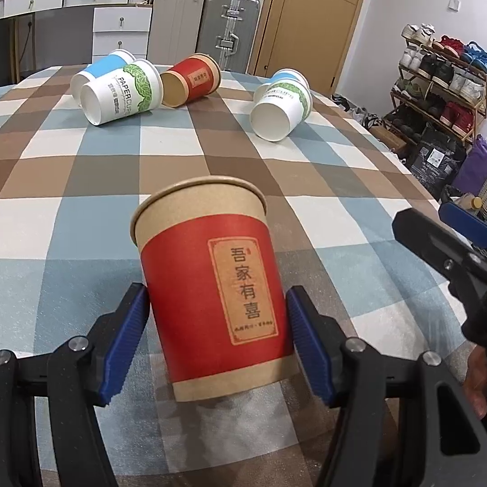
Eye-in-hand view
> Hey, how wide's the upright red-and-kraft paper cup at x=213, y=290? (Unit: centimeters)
Around 5.4 cm, I'd say.
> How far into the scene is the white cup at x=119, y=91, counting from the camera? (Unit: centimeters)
It's about 27.6 cm away.
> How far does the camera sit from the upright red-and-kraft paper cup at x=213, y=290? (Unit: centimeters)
Looks like 9.7 cm.
